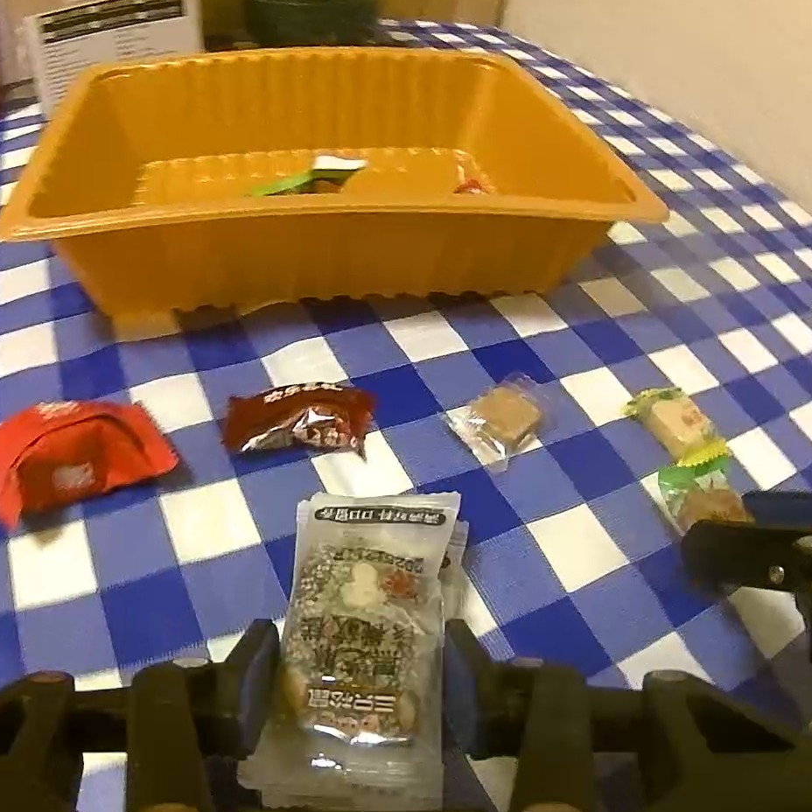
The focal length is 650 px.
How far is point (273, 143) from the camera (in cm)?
37.3
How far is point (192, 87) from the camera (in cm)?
34.0
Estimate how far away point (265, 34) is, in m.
0.49
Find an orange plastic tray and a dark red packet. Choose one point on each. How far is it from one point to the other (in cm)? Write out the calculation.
Orange plastic tray: at (142, 171), depth ≈ 35.8 cm
Dark red packet: at (332, 416), depth ≈ 22.8 cm
Offset in the image plane ≈ 20.9 cm
Depth offset = 35.8 - 22.8 = 13.0 cm
Distance = sqrt(offset in the image plane^2 + depth offset^2) = sqrt(20.9^2 + 13.0^2) = 24.6 cm
